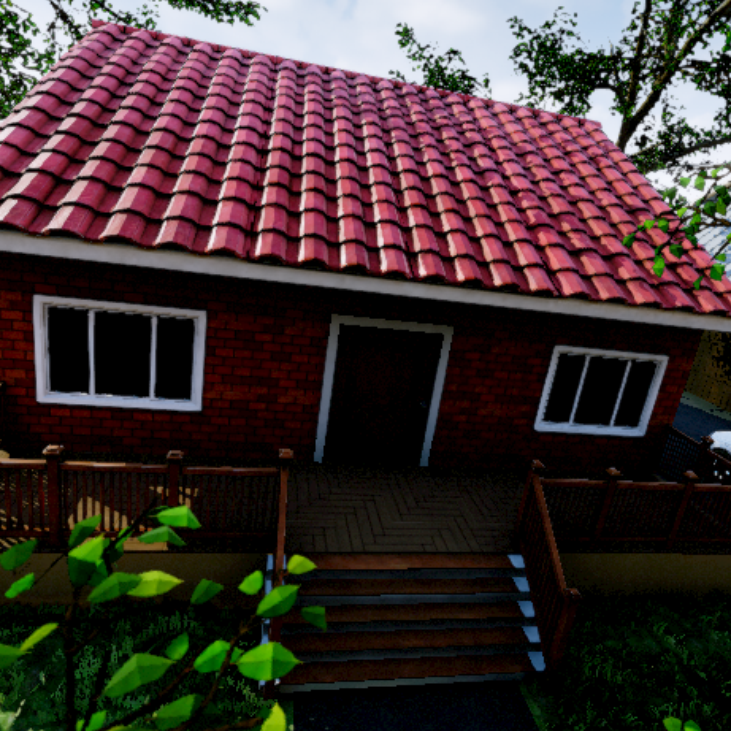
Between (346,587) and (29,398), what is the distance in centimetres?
467

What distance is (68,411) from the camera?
22.1 feet

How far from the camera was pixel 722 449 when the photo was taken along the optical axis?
34.8ft

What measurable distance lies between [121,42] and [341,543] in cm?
947

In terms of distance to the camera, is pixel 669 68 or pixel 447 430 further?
pixel 669 68

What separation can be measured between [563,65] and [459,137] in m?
11.8

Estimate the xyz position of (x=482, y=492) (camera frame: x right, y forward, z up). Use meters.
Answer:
(1.69, 7.36, -1.81)

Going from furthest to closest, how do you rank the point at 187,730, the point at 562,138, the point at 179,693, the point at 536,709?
1. the point at 562,138
2. the point at 536,709
3. the point at 179,693
4. the point at 187,730

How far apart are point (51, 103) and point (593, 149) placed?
9460 millimetres

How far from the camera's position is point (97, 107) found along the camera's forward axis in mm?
7175

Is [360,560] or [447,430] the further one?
[447,430]

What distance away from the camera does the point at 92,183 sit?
6.00m

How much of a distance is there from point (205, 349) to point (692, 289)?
23.0ft

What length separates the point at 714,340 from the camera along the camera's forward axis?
51.9 feet

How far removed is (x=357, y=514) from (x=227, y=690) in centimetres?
228

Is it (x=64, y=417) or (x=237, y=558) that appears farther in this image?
(x=64, y=417)

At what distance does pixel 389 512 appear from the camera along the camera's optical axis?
21.5 ft

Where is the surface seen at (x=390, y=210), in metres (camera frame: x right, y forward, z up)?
(0.35, 6.95, 2.16)

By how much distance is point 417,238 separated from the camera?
21.8ft

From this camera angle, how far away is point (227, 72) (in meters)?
8.78

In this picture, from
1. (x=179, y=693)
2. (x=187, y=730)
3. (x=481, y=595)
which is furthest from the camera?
(x=481, y=595)

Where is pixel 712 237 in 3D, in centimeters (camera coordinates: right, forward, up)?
(1383, 1978, 515)

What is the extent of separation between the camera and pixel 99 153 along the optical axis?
6392 mm
